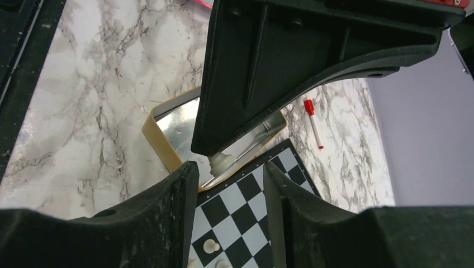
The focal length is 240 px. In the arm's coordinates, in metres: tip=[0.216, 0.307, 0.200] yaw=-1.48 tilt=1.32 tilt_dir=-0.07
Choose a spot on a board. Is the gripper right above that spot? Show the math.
Board: pixel (231, 220)
Going straight down, the gripper lands at: (151, 201)
Offset right in the image: about 0.102 m
Offset up in the image: about -0.019 m
Image right, in the arm's axes = (cos(yaw), sin(yaw)) = (cos(-1.48), sin(-1.48)) = (0.091, -0.996)
Image up, in the arm's axes = (-sin(yaw), cos(yaw)) = (0.996, 0.091)
Move = offset right * image right + offset up * image up = 0.102 * (0.091, -0.996) + (-0.019) * (0.996, 0.091) = (-0.010, -0.103) m
Goal = tip + move = (0.216, 0.307) + (-0.010, -0.103) = (0.206, 0.204) m
Length of the move = sqrt((-0.010)^2 + (-0.103)^2) = 0.103 m
Lined up (within 0.02 m)? 0.103 >= 0.02, so no
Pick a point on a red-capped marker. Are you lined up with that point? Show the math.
Red-capped marker: pixel (308, 103)
Going straight down, the gripper lands at: (151, 201)
Offset right in the image: about 0.284 m
Offset up in the image: about 0.217 m
Image right, in the arm's axes = (cos(yaw), sin(yaw)) = (cos(-1.48), sin(-1.48)) = (0.091, -0.996)
Image up, in the arm's axes = (-sin(yaw), cos(yaw)) = (0.996, 0.091)
Move = offset right * image right + offset up * image up = 0.284 * (0.091, -0.996) + 0.217 * (0.996, 0.091) = (0.242, -0.263) m
Goal = tip + move = (0.216, 0.307) + (0.242, -0.263) = (0.458, 0.044) m
Length of the move = sqrt(0.242^2 + (-0.263)^2) = 0.357 m
Lined up (within 0.02 m)? 0.357 >= 0.02, so no
